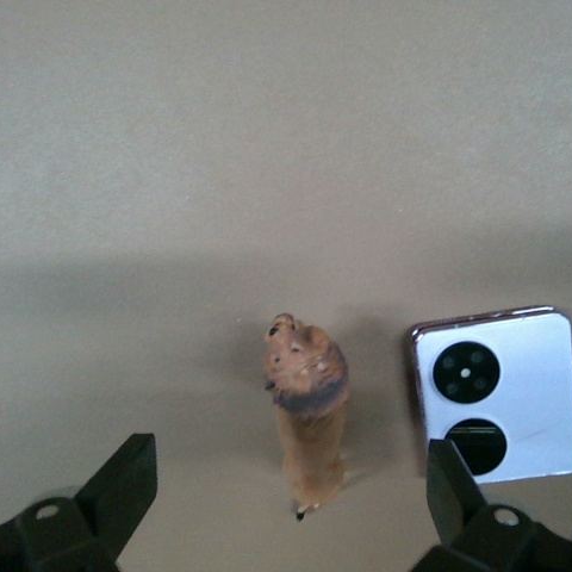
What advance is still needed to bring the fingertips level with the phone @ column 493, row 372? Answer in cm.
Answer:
5.7 cm
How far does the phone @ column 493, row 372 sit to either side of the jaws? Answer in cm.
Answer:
Right by 9.2 cm
